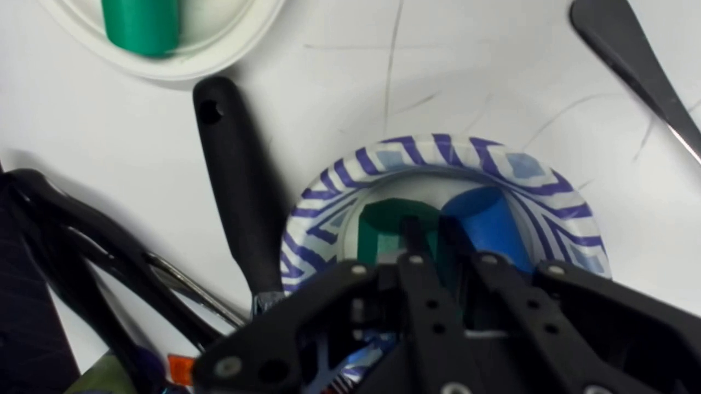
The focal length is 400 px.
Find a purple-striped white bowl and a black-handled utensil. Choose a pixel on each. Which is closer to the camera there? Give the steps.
Purple-striped white bowl: at (478, 160), depth ~ 14.1 cm
Black-handled utensil: at (249, 198), depth ~ 20.2 cm
Compare the depths: 14.1 < 20.2
Closer: purple-striped white bowl
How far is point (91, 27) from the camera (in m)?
0.20
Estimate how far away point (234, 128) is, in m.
0.20
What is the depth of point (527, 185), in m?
0.14
